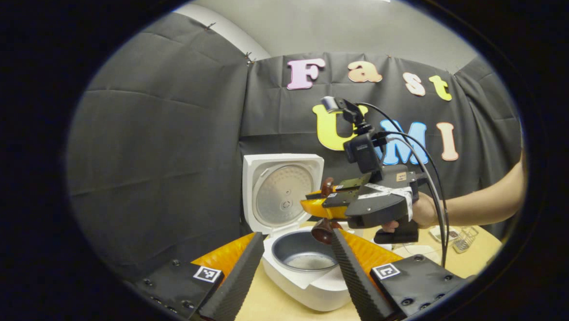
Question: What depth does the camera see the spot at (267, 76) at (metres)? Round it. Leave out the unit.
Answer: 1.06

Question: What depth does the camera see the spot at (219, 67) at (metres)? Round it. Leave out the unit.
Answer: 0.83

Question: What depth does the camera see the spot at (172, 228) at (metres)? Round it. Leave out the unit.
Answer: 0.55

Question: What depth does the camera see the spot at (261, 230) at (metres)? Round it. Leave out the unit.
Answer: 0.39

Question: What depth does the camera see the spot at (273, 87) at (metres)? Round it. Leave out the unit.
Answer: 1.04

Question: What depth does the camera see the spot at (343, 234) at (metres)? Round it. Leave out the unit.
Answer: 0.12

